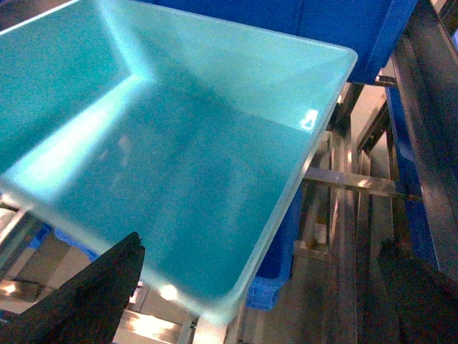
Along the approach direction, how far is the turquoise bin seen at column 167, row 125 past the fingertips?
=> 28.0 cm
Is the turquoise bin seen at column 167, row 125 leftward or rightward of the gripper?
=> left
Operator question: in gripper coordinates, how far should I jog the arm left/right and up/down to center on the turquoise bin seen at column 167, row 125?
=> 10.0 cm to the left, 5.8 cm down
